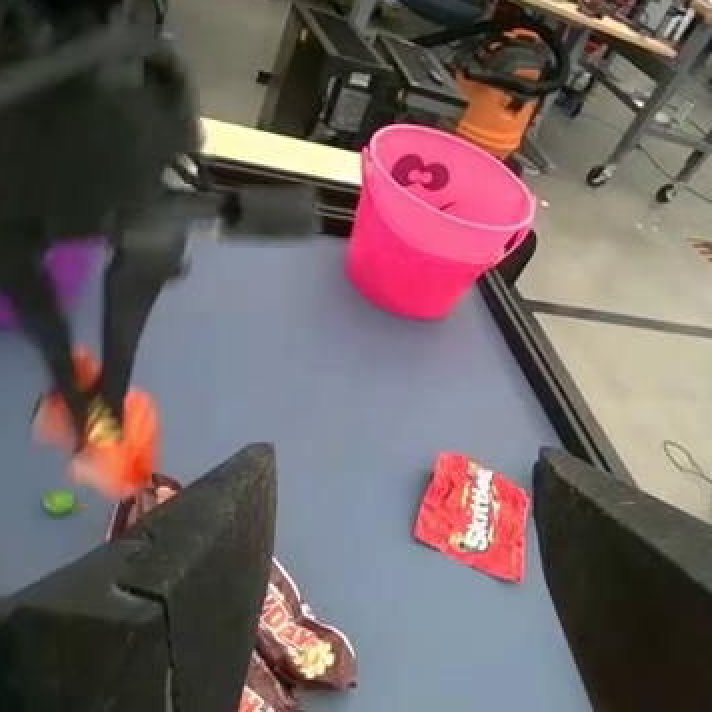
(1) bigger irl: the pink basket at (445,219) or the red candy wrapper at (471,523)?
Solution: The pink basket.
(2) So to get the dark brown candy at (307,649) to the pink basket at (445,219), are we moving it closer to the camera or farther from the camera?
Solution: Farther.
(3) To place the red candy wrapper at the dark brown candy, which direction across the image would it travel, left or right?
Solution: Left.
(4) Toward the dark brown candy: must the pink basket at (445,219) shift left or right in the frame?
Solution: Left.
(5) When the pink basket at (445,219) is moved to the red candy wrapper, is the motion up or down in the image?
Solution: Down.
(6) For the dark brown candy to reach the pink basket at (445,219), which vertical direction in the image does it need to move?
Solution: Up.
